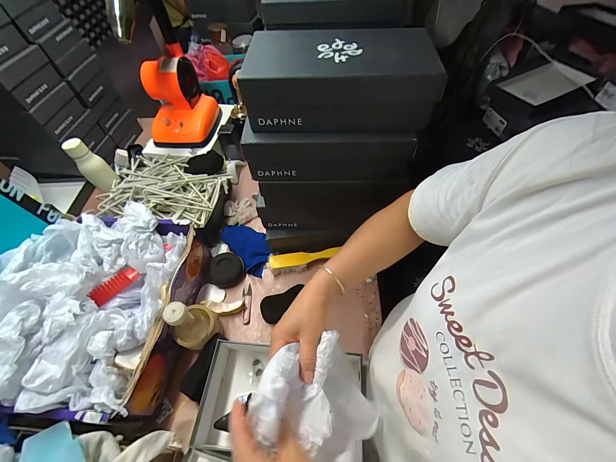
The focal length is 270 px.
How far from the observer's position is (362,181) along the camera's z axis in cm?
52.6

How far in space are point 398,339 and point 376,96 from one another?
33.2 cm

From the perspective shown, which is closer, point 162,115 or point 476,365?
point 476,365

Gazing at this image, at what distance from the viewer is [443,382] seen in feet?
0.811

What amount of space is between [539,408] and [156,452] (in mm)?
534

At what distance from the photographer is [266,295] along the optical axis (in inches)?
26.88

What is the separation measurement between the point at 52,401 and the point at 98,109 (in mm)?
860

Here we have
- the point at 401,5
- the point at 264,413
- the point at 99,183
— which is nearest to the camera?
the point at 264,413

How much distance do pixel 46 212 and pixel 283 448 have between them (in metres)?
0.672

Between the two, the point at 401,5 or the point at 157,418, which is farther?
the point at 401,5

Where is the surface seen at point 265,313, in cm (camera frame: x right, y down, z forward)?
(-10.2, 20.0, 65.1)

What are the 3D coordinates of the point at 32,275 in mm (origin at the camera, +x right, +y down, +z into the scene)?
(-481, 78, 472)

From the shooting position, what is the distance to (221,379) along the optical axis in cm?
58.5

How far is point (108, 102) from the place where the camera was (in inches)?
36.50

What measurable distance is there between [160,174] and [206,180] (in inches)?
5.01

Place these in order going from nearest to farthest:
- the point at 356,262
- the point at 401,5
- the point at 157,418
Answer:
the point at 356,262 < the point at 157,418 < the point at 401,5

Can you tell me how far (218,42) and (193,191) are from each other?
28.30 inches

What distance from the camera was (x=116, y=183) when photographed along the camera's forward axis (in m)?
0.790

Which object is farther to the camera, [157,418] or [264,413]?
[157,418]

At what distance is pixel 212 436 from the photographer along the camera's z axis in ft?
1.748

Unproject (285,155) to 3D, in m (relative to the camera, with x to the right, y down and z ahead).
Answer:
(-0.039, -0.132, 0.471)

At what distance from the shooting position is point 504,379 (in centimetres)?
20.4

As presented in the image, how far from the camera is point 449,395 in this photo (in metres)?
0.239
